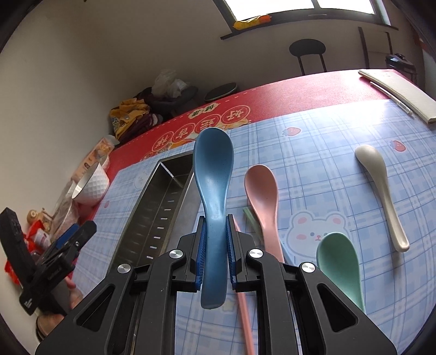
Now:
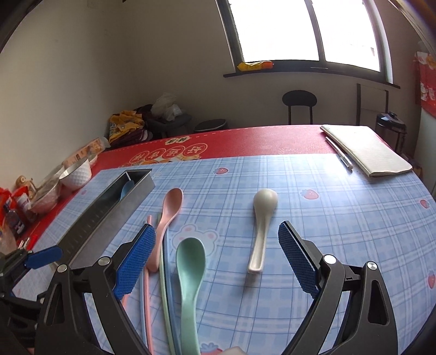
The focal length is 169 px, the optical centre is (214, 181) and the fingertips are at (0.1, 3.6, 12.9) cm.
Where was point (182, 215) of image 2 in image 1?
[281, 202]
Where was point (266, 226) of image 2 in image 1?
[388, 189]
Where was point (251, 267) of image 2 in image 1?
[401, 244]
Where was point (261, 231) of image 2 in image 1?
[387, 197]
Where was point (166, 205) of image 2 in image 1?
[252, 194]
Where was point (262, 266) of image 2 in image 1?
[407, 239]
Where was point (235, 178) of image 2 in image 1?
[317, 137]
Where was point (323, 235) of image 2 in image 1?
[426, 190]
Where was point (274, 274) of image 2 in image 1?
[410, 243]
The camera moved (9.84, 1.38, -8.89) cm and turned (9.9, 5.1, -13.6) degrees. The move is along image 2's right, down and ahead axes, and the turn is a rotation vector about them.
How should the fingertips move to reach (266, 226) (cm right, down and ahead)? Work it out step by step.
Match in image 1: (388, 189)
Lens distortion: too large to triangulate
Depth by eye ≈ 20.0 cm
Right of the camera ≈ 6.4 cm
Down from the camera ≈ 5.6 cm
From the fingertips = (right, down, depth) - fingertips = (6.4, 5.6, 20.0) - (0.1, 3.6, 12.9) = (6.3, 2.0, 7.1) cm
If I closed now, would that point be between the fingertips? no
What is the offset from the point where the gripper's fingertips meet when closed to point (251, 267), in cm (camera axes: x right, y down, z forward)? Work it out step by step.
Match in image 1: (401, 244)
Lens distortion: too large to triangulate
Depth by eye ≈ 15.3 cm
Right of the camera ≈ 3.7 cm
Down from the camera ≈ 8.6 cm
From the fingertips = (right, down, depth) - fingertips = (3.7, 8.6, 15.3) - (0.1, 3.6, 12.9) = (3.6, 5.0, 2.4) cm
If I closed now, would that point be between the fingertips? no
